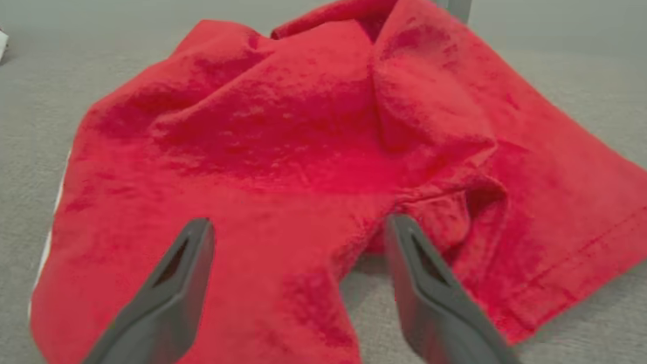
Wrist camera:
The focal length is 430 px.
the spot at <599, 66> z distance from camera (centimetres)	38
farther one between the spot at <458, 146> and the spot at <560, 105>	spot at <560, 105>
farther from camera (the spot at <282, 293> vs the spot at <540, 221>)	spot at <540, 221>
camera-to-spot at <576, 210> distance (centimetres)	20
